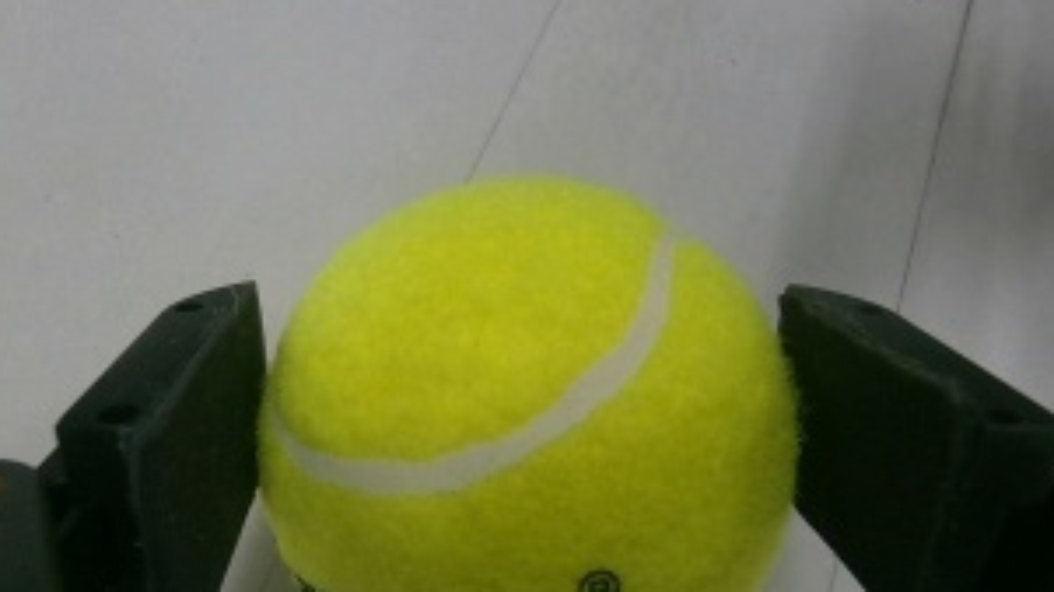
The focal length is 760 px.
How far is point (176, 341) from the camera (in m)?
0.086
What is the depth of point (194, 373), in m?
0.080
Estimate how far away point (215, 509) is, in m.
0.086
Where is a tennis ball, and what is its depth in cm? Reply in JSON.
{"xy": [527, 429], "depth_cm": 6.5}
